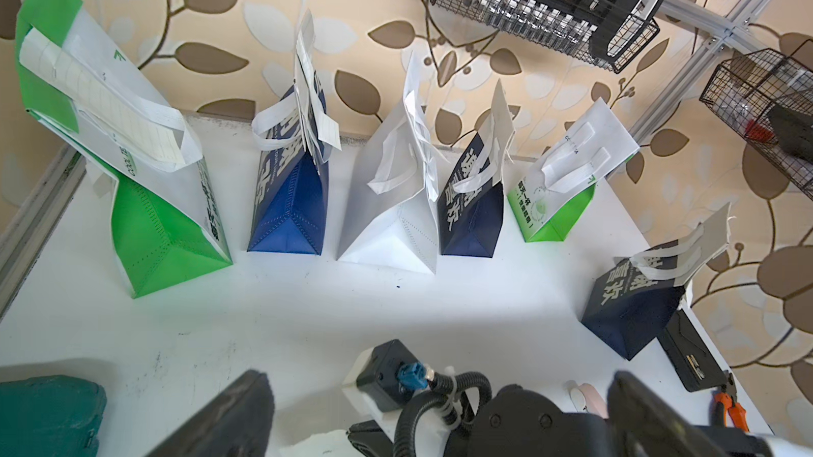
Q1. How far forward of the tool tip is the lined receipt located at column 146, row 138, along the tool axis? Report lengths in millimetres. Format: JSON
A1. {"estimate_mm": 285}

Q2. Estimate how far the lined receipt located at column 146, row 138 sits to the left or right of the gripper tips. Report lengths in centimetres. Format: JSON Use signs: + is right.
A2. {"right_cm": -30.8}

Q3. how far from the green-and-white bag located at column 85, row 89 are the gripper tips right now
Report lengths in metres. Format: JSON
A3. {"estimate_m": 0.412}

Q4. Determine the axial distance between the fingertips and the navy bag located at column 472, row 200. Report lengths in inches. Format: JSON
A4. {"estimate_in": 16.2}

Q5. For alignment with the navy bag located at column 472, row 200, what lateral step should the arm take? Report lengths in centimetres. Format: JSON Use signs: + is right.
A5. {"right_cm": 5.3}

